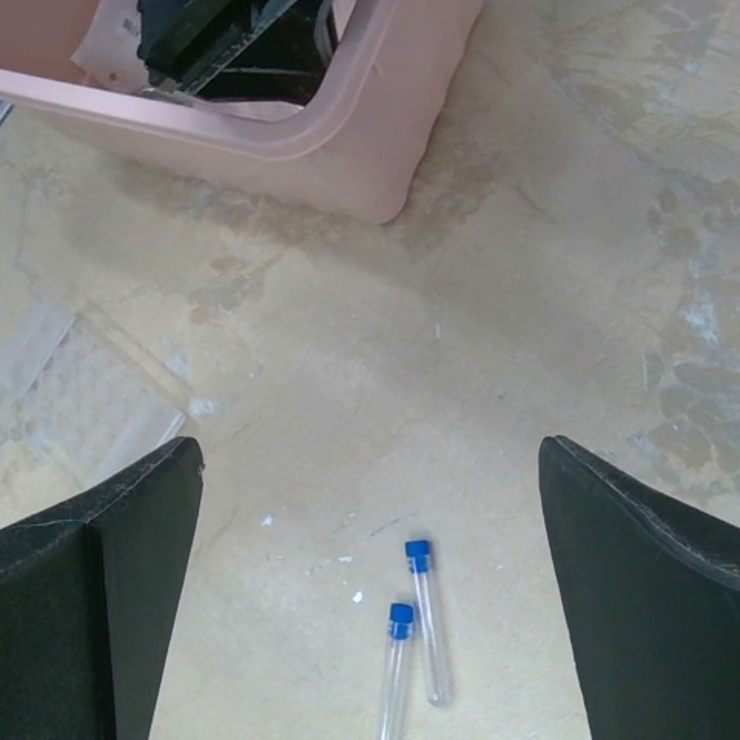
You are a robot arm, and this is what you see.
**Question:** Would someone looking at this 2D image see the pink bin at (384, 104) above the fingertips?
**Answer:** yes

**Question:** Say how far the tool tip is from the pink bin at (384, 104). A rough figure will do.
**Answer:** 0.22 m

